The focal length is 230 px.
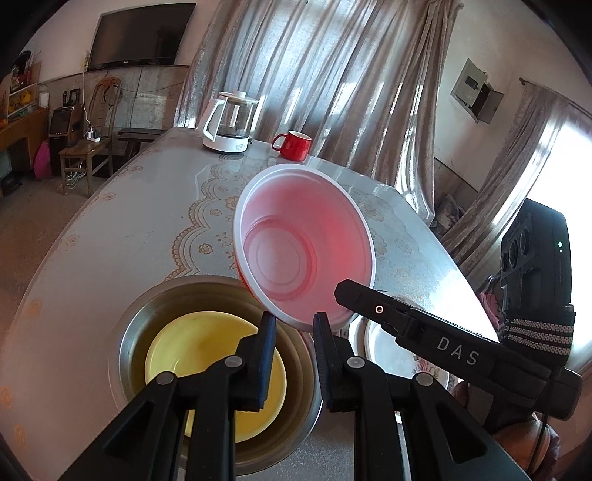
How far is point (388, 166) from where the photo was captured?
165.5cm

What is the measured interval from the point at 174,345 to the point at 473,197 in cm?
311.9

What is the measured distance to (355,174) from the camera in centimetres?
84.7

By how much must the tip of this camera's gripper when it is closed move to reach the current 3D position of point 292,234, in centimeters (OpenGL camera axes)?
(-0.1, 5.4, -5.2)

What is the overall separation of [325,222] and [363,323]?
14.0cm

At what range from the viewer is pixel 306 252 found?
0.618ft

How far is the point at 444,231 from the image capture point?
2260 mm

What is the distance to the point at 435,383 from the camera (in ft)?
0.199

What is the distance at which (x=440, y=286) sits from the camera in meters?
0.471

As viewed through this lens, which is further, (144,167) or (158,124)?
(158,124)

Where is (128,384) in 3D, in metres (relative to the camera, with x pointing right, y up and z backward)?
(-0.120, -0.091, -0.112)

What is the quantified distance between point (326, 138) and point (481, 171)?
2153mm

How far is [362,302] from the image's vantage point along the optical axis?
13.5 cm

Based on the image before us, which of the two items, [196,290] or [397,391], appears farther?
[196,290]

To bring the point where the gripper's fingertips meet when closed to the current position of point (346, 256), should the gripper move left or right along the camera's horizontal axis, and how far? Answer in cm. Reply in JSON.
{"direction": "right", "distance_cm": 4.2}

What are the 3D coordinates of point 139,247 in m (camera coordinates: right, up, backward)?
(-0.208, 0.015, -0.253)

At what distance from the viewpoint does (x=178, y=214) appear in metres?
0.329

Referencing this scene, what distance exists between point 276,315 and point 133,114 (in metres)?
2.217

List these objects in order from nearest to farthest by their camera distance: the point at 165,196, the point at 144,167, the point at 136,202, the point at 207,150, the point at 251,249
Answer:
the point at 251,249
the point at 136,202
the point at 165,196
the point at 144,167
the point at 207,150

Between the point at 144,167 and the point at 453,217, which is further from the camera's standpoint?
the point at 453,217

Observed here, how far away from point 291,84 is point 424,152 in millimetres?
1267

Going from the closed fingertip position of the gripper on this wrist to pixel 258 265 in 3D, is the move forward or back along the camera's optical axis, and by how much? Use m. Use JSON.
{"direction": "forward", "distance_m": 0.032}

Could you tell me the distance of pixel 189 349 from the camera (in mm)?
180

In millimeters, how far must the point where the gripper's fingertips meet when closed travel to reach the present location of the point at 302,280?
56

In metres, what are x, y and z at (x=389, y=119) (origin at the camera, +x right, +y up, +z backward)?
(0.754, 1.106, -1.454)

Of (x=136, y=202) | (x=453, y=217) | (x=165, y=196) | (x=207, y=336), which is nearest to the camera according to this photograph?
(x=207, y=336)

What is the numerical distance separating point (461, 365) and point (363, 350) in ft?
0.569
